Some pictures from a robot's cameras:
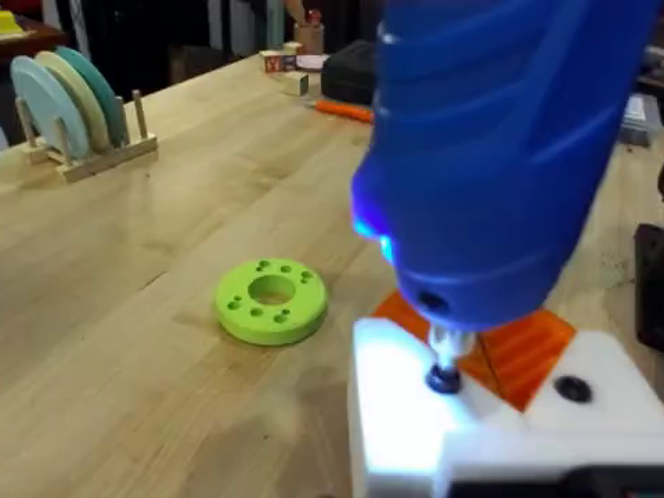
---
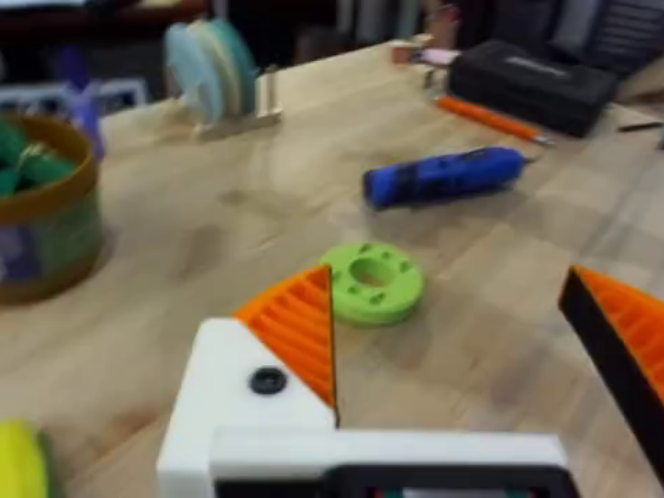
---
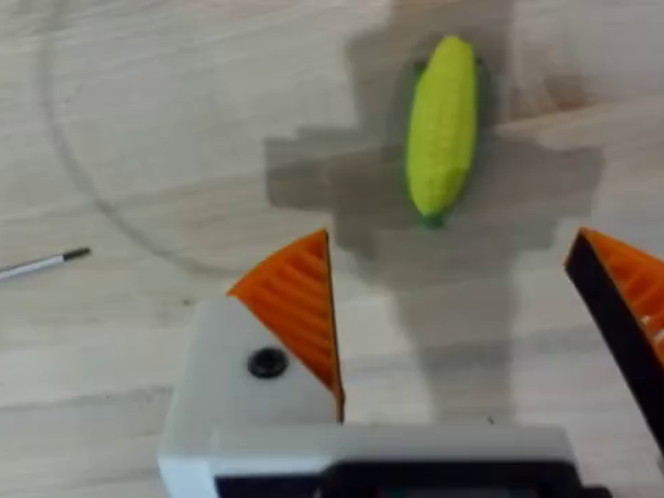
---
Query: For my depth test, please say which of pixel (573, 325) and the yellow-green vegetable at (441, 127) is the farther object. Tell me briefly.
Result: The more distant is pixel (573, 325).
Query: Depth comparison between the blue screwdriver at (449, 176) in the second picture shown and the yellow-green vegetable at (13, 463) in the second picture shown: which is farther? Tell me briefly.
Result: The blue screwdriver is deeper.
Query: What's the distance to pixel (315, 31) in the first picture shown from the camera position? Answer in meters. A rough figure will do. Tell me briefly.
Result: 0.98 m.
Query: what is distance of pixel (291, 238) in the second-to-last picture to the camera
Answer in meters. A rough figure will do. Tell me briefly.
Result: It's 0.48 m away.
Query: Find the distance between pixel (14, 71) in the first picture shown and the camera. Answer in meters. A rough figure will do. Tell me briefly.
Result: Depth: 0.53 m.
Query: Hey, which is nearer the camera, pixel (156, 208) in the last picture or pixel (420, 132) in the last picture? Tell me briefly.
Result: Pixel (420, 132) in the last picture, it seems.
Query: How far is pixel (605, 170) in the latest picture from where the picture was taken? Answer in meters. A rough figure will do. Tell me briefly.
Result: Roughly 0.28 m.
